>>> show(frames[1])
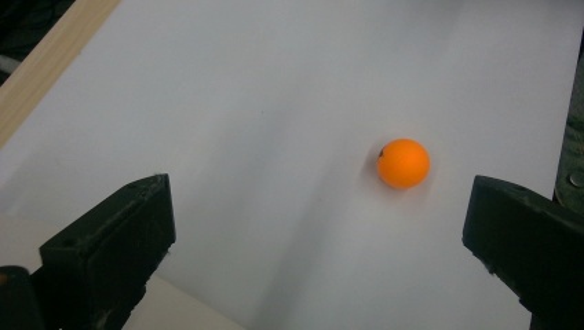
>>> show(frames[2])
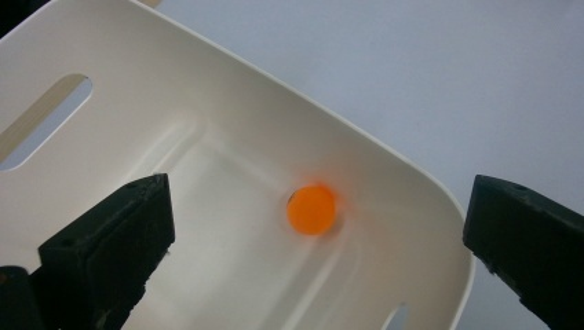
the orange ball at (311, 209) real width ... 0.040 meters
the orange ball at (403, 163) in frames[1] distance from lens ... 0.226 meters
